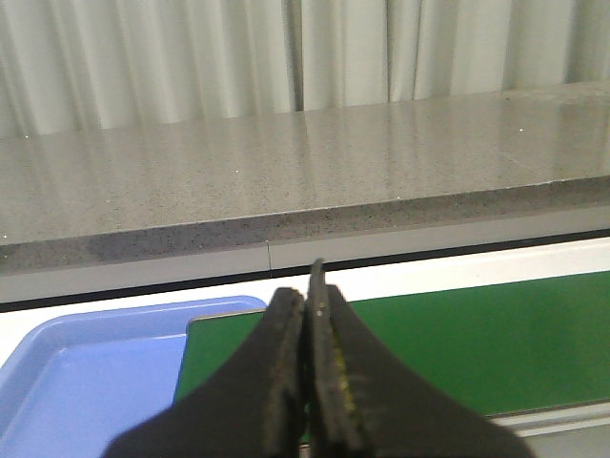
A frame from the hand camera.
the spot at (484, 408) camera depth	32 cm
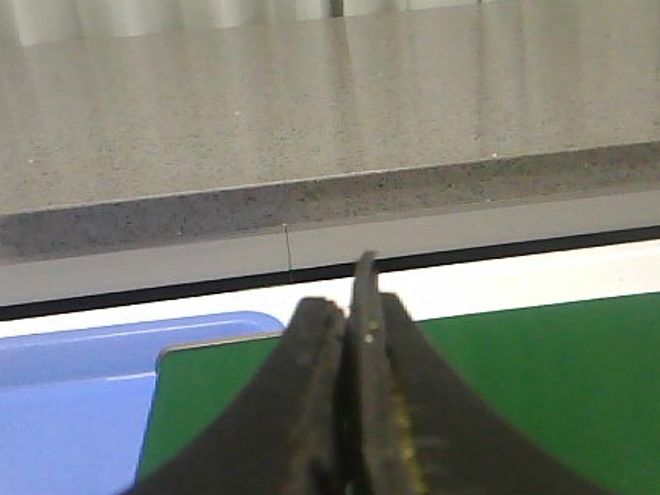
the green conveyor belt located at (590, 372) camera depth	40 cm
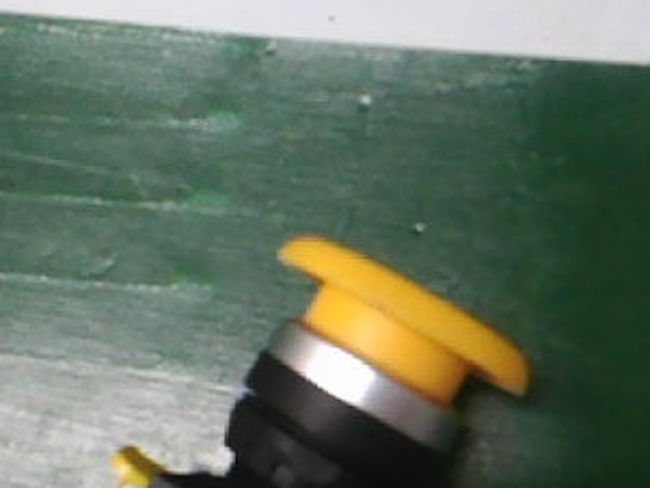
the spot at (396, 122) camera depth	18 cm
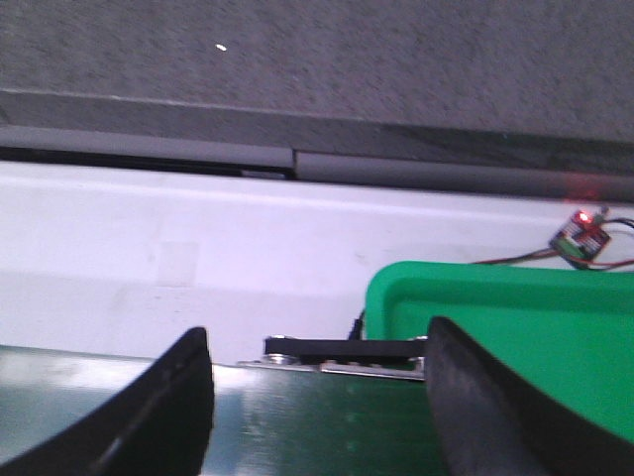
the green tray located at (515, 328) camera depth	38 cm
